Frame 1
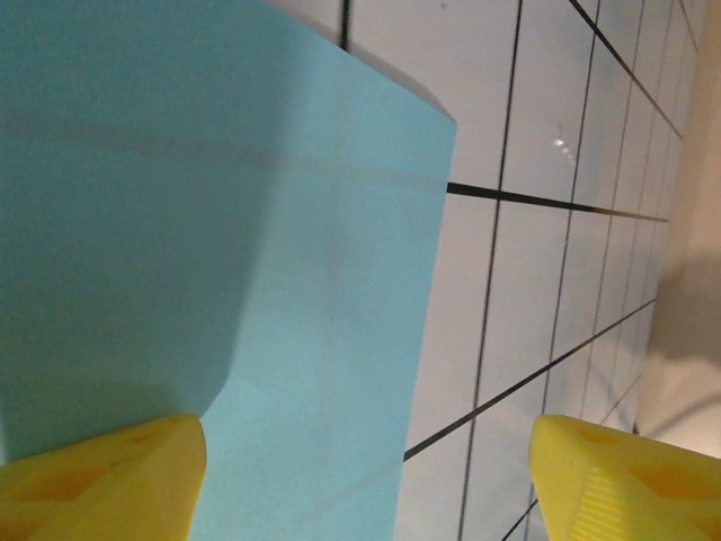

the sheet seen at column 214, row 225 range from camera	94 mm.
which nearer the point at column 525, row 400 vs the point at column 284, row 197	The point at column 284, row 197.
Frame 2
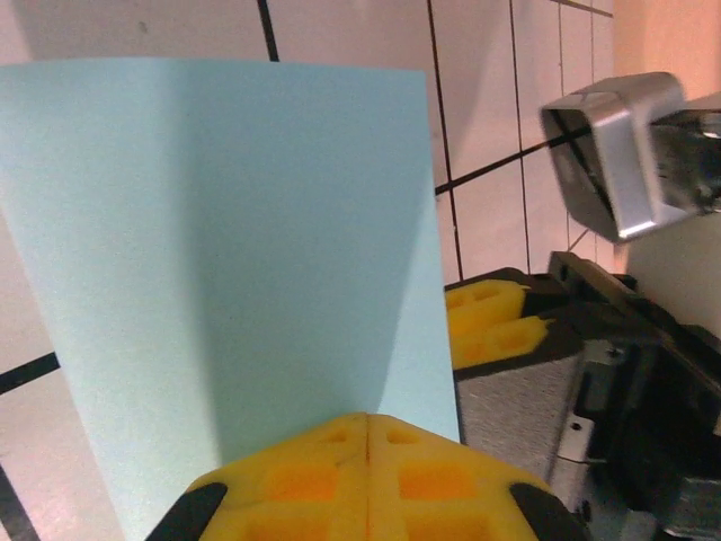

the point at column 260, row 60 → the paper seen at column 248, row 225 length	78 mm.
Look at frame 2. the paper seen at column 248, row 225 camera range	78 mm.
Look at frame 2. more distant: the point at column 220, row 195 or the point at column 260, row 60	The point at column 260, row 60.
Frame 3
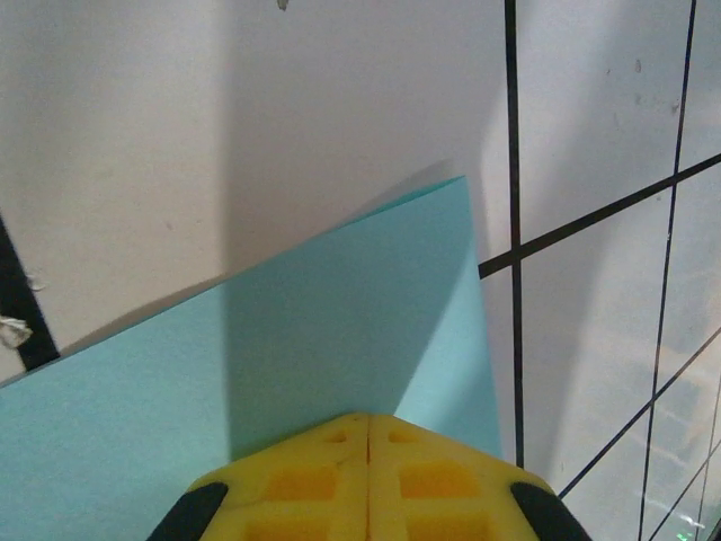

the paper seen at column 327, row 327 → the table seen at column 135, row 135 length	44 mm.
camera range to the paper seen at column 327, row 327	83 mm.
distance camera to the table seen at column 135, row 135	58 mm.
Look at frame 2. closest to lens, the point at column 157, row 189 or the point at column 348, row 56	The point at column 157, row 189.
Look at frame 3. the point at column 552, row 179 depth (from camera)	118 mm.
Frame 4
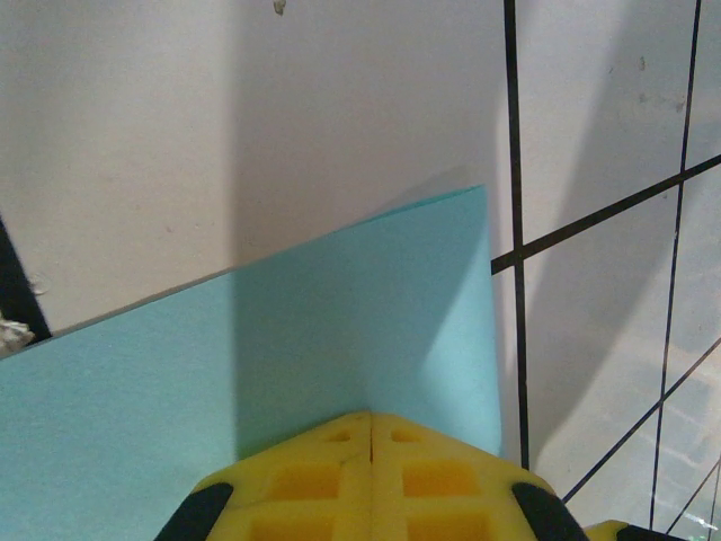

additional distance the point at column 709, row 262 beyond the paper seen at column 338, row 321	116 mm.
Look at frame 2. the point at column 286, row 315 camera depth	84 mm.
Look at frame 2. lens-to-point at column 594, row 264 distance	169 mm.
